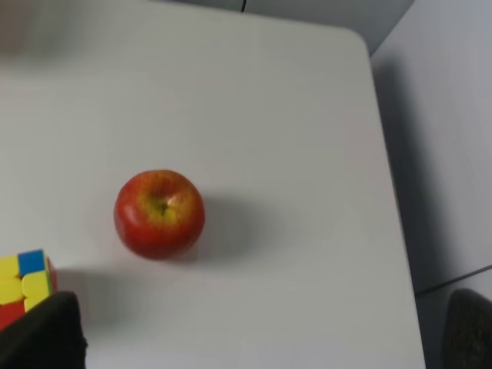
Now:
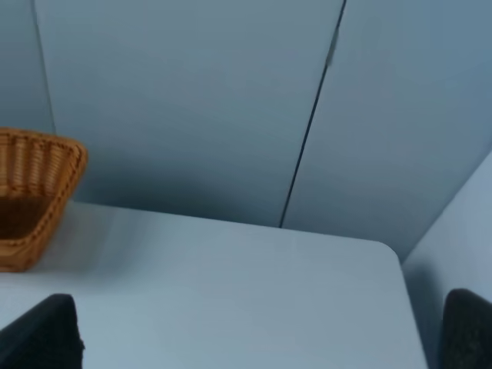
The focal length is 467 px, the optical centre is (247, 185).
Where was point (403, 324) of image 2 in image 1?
[372, 107]
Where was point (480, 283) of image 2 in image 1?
[450, 64]
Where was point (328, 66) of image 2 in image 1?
out of view
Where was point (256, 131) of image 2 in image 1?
out of view
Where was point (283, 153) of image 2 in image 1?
out of view
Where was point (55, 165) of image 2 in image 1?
out of view
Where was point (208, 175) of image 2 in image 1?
out of view
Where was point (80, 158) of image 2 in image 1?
out of view
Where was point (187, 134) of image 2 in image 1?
out of view
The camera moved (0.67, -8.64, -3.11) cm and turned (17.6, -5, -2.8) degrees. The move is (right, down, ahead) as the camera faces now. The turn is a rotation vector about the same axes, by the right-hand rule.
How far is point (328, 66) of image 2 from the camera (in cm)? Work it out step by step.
In image 1: out of view, so can't triangulate
Depth by eye ≈ 57.6 cm
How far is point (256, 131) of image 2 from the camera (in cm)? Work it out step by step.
In image 1: out of view, so can't triangulate
Depth by eye ≈ 66.4 cm
